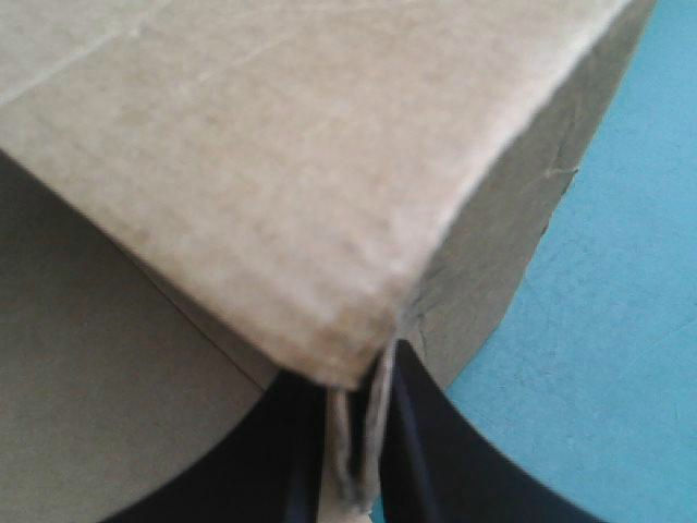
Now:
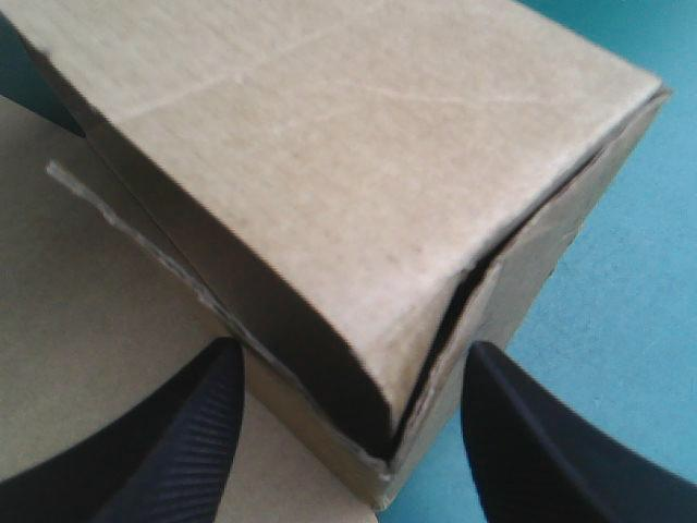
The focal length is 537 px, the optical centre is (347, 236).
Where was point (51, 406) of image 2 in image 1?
out of view
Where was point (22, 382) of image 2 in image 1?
out of view
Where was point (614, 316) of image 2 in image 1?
[584, 337]
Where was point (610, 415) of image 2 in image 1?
[586, 455]
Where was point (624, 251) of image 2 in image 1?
[590, 261]
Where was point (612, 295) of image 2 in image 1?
[580, 313]
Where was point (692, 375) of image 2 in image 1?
[674, 400]
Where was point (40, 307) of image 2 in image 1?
out of view
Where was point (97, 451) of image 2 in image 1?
on the gripper
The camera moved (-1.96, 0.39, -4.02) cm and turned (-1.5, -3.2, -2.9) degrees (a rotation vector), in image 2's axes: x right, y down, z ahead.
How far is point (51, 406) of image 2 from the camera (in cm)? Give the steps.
Match in image 1: out of view, so can't triangulate
Depth by eye ≈ 27.1 cm
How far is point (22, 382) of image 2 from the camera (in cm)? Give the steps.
Match in image 1: out of view, so can't triangulate
Depth by eye ≈ 27.7 cm
